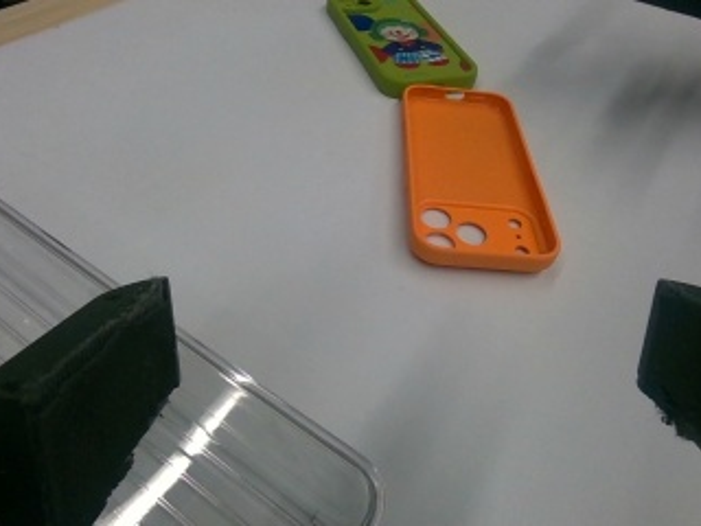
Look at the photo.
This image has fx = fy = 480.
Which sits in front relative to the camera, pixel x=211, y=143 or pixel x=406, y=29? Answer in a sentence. Out of pixel x=211, y=143 and pixel x=406, y=29, closest to the camera is pixel x=211, y=143.
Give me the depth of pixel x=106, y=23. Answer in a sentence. Pixel x=106, y=23 has a depth from the camera of 35.8 centimetres.
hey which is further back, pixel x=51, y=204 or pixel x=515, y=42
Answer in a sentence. Seen from the camera, of pixel x=51, y=204 and pixel x=515, y=42 the further one is pixel x=515, y=42.
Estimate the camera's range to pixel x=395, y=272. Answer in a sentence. The estimated depth of pixel x=395, y=272 from the camera is 23.1 centimetres.
